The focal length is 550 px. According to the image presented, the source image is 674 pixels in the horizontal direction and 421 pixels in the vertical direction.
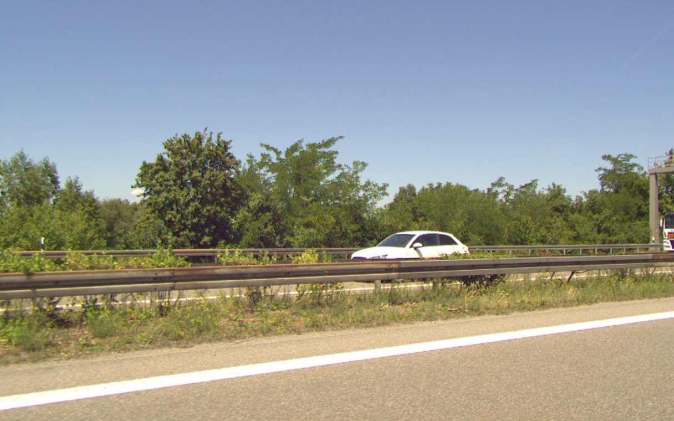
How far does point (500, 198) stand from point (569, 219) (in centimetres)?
792

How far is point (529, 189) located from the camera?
163 ft

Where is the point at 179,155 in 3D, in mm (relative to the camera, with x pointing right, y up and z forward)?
(-9064, 3036, 30775)

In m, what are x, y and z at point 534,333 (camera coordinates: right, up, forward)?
(2.56, -1.54, 7.27)

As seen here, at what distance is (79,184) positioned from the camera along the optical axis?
108 ft

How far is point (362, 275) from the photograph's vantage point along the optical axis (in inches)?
362

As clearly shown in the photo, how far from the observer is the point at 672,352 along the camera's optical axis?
6.38 metres

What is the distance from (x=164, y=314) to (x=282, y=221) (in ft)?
87.4

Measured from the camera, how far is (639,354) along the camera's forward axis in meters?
6.23

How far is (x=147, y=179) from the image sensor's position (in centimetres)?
2908

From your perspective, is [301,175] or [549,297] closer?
[549,297]

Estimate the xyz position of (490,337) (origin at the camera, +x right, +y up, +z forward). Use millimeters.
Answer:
(1883, -1512, 6864)

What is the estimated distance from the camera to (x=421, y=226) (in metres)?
39.9

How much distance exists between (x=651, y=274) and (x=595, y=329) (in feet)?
27.0

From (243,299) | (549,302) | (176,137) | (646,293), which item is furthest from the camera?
(176,137)

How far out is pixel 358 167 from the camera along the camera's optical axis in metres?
33.7

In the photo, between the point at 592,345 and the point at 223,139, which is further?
the point at 223,139

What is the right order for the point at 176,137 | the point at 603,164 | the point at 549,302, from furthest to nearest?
the point at 603,164
the point at 176,137
the point at 549,302

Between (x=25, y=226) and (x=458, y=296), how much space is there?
2294 centimetres

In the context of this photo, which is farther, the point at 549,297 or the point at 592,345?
the point at 549,297

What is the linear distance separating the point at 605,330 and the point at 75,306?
714 cm

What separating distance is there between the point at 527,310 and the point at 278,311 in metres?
4.12

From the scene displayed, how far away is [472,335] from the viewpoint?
6.98 m
